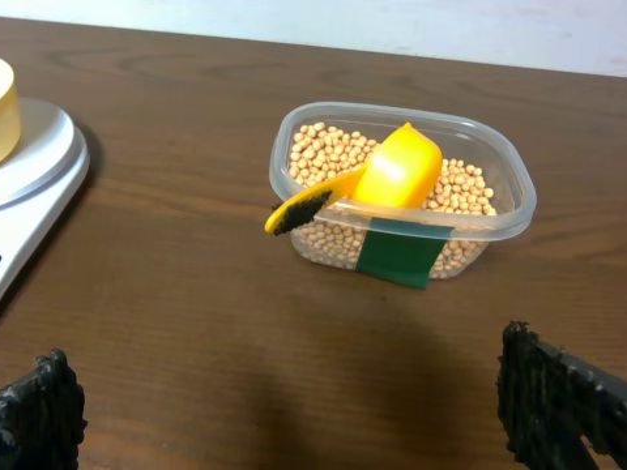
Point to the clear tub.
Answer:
(332, 243)

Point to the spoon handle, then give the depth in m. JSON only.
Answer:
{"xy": [299, 208], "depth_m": 0.187}

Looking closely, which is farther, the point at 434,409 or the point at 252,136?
the point at 252,136

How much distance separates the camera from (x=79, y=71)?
1.505 ft

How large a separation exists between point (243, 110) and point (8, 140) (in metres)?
0.221

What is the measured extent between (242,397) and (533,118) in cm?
43.5

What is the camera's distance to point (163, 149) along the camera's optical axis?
0.374m

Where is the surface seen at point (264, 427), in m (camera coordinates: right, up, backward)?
(-0.026, -0.100, -0.218)

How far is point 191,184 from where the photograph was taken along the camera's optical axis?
1.126 ft

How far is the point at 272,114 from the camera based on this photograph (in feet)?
1.425

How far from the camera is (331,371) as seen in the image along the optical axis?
0.803 feet

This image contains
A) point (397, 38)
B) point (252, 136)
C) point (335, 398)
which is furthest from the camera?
point (397, 38)

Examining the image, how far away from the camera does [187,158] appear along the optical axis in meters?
0.367

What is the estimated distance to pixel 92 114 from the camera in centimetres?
40.0

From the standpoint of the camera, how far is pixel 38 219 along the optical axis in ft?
0.876

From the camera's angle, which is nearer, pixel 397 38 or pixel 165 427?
pixel 165 427

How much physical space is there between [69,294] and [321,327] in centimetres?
16.1

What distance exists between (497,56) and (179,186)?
456 mm

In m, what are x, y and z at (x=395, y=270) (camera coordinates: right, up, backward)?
(0.053, -0.023, -0.284)
